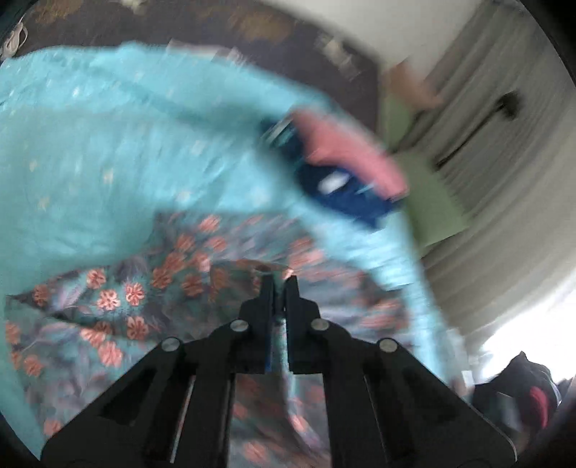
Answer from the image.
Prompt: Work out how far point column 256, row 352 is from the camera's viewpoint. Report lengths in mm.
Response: 66 millimeters.

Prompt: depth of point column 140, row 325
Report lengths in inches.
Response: 5.0 inches.

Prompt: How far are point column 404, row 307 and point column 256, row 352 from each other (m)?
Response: 0.283 meters.

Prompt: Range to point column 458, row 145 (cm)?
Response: 88.6 centimeters.

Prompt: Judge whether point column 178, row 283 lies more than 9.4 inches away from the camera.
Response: No.

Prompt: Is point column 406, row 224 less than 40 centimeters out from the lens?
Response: No.

